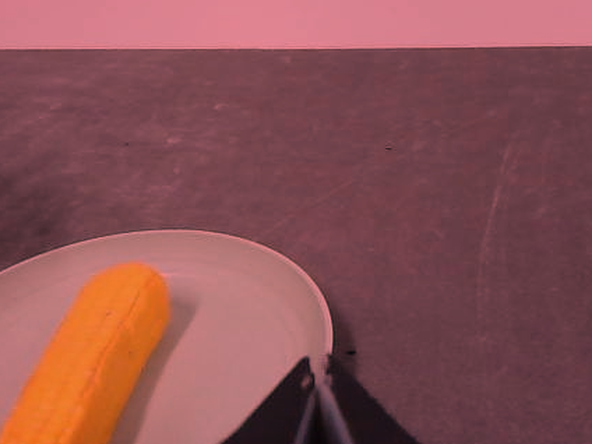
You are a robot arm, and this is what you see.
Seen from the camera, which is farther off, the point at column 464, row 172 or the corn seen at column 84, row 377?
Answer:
the point at column 464, row 172
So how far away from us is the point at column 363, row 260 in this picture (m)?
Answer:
approx. 0.383 metres
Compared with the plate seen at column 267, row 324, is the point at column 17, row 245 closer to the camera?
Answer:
no
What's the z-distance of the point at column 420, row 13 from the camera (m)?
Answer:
approx. 0.740 metres
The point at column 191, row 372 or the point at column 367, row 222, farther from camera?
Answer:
the point at column 367, row 222
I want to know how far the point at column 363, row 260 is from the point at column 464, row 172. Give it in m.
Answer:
approx. 0.139 metres
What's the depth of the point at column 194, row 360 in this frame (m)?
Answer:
approx. 0.310 metres
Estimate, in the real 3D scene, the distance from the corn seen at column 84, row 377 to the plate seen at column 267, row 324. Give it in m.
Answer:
approx. 0.100 metres
